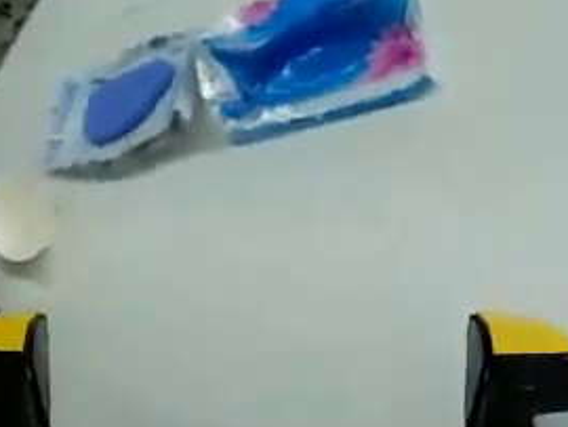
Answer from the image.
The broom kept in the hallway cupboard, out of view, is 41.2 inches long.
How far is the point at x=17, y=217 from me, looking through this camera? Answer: 32 cm
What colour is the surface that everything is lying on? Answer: Off-white or pale grey
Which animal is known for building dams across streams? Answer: Beavers are known for building dams across streams.
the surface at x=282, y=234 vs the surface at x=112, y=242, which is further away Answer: The surface at x=112, y=242
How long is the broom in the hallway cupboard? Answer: 41.2 inches
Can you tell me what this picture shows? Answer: It looks down on a pale surface with two shiny packets near the top, a small pale rounded object at the left edge, and black-and-yellow gripper jaws at the bottom corners.
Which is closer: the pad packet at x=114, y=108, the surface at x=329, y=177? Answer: The surface at x=329, y=177
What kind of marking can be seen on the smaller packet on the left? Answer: It has a plain blue-purple oval shape on it.
